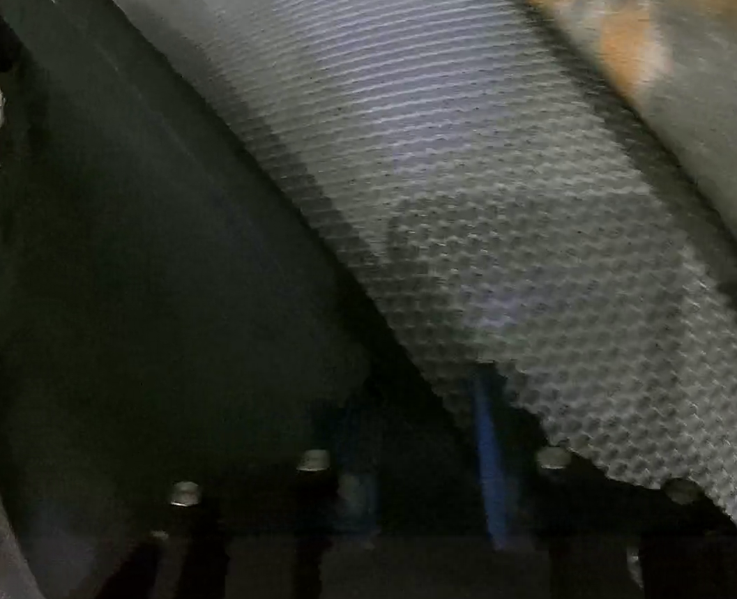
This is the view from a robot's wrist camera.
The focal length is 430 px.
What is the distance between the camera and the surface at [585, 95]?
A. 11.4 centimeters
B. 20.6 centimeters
A
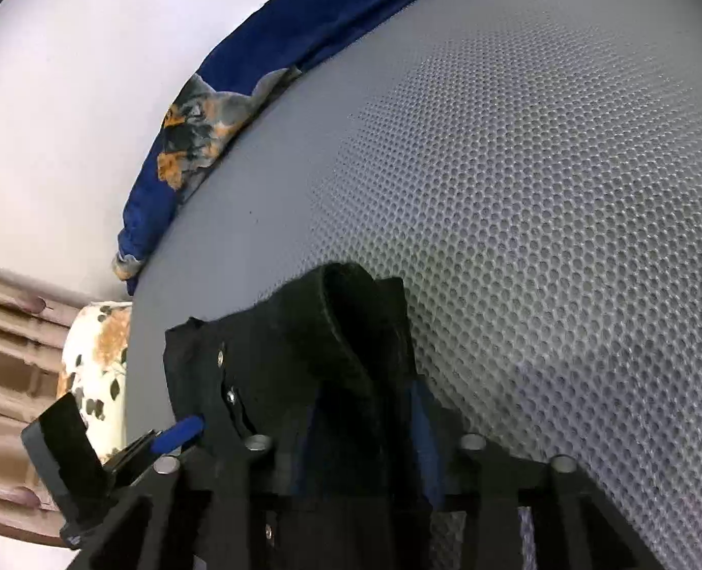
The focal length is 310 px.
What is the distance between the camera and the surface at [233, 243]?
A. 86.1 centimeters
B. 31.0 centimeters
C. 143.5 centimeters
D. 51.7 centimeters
B
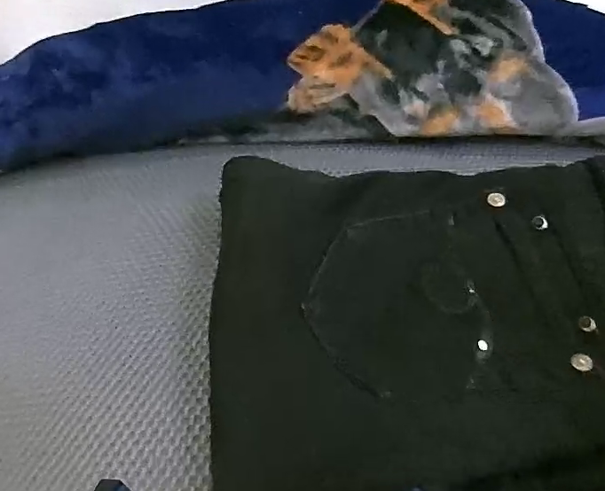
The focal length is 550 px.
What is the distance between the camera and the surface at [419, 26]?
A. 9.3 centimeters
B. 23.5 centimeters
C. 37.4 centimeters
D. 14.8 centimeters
C
